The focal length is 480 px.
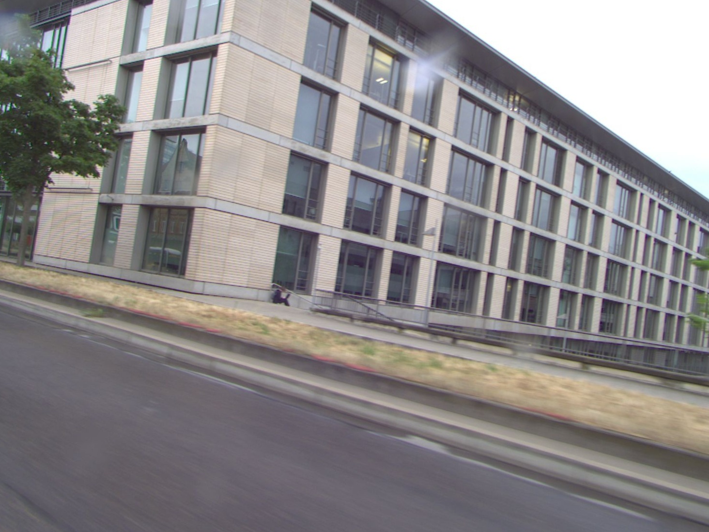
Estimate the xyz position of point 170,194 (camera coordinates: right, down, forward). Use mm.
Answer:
(-8932, -3354, 23644)

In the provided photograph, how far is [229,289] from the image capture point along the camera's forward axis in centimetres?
2238

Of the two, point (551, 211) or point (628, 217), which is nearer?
point (551, 211)

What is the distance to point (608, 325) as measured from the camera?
45.3 meters

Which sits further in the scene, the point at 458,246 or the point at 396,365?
the point at 458,246

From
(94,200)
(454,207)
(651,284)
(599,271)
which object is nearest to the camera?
(94,200)

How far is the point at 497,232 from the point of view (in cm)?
3442

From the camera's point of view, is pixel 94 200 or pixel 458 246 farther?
pixel 458 246

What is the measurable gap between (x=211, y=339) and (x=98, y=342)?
2.00m

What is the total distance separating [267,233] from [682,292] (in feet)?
181

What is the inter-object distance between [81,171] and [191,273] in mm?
5711

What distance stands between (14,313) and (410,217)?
22.7 m

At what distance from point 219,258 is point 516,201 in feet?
76.5

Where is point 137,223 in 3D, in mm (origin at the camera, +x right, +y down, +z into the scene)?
(-10765, -2041, 24242)

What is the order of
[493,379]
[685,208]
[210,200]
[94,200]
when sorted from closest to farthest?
[493,379] < [210,200] < [94,200] < [685,208]

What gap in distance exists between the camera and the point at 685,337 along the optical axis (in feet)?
185

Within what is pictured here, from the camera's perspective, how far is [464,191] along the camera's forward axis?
32389 millimetres

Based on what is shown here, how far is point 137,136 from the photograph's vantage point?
82.3 ft

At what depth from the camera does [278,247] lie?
24005mm

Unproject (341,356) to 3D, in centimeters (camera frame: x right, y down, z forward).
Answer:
(-21, 147, 807)

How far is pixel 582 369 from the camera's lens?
13465 mm

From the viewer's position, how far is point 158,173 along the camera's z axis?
24.7m

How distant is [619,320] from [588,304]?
6.12 metres
